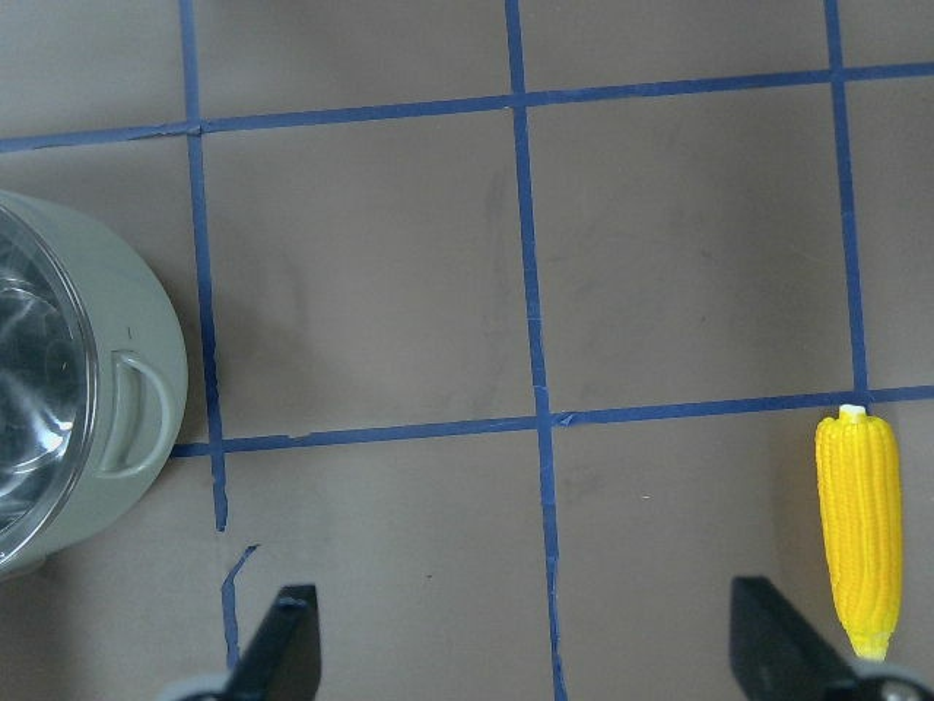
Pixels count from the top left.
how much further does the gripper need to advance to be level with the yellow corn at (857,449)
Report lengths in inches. around 11.9 in
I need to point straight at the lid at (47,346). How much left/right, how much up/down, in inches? left by 11.5 in / up by 1.3 in
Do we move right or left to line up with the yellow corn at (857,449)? right
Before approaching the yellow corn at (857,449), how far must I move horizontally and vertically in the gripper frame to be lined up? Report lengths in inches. right by 9.8 in / down by 1.5 in
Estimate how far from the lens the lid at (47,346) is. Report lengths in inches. around 17.4 in
